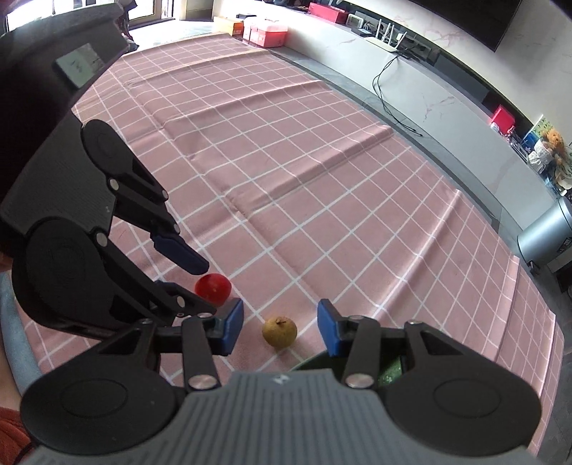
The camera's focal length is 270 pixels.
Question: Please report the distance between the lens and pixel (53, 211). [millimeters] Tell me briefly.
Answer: I'd say 82 mm.

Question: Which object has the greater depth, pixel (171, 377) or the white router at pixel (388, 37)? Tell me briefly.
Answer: Farther: the white router at pixel (388, 37)

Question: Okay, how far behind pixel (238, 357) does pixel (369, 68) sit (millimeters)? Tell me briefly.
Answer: It's 1124 mm farther away.

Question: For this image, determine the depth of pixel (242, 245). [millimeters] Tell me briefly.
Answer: 250 mm or so.

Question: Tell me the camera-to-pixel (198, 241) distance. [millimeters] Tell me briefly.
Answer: It's 242 mm away.

